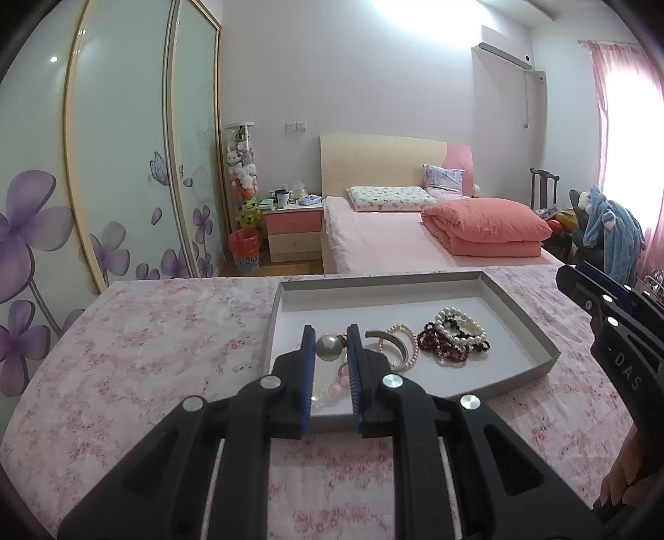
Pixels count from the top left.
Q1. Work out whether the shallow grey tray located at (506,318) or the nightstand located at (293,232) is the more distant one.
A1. The nightstand is further away.

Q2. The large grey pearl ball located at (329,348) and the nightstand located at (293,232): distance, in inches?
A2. Looks like 75.3in.

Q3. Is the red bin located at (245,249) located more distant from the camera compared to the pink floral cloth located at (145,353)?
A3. Yes

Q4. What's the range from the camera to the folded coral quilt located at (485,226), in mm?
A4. About 1093mm.

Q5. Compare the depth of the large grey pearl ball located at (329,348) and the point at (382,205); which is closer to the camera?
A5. The large grey pearl ball located at (329,348) sits closer.

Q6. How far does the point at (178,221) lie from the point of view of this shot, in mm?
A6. Approximately 1329mm.

